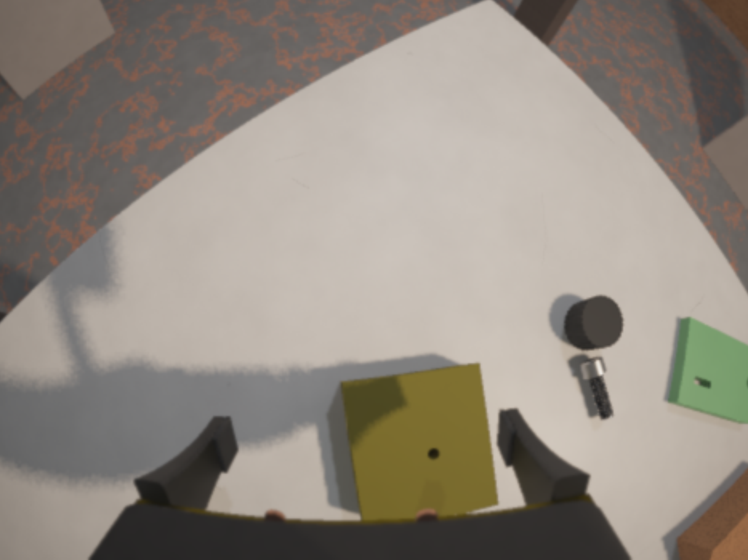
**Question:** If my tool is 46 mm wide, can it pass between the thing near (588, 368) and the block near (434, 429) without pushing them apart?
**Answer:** Yes.

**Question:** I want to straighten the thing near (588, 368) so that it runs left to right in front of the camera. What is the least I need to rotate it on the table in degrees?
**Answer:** 73°.

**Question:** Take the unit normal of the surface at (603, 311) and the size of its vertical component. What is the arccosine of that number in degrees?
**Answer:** 0°.

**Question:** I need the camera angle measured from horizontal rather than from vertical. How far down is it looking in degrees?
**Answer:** 76°.

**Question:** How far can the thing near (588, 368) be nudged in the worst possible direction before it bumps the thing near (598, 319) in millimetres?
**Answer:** 4 mm.

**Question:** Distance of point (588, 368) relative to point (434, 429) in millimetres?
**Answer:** 101 mm.

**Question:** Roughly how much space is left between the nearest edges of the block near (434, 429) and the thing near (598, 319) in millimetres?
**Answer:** 68 mm.

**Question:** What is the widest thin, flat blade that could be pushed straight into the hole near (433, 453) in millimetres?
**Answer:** 6 mm.

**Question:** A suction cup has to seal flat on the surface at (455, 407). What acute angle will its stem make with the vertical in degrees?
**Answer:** 0°.

